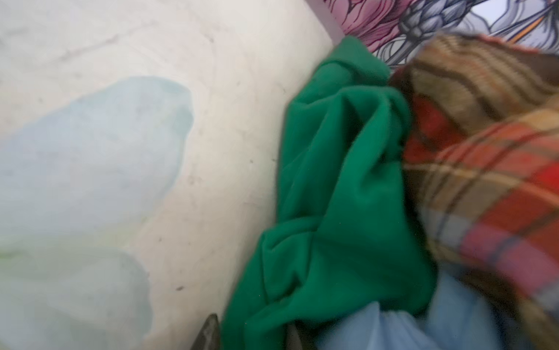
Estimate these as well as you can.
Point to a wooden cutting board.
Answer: This image doesn't seem to have a wooden cutting board in it.
Does the gap between the lens and the spot at pixel (x=120, y=1) exceed 100 millimetres?
Answer: No.
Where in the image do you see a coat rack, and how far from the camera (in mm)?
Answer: There isn't a coat rack in this view.
Where in the image do you see any cloth, and how far from the camera (in mm)?
Answer: (x=334, y=200), 82 millimetres
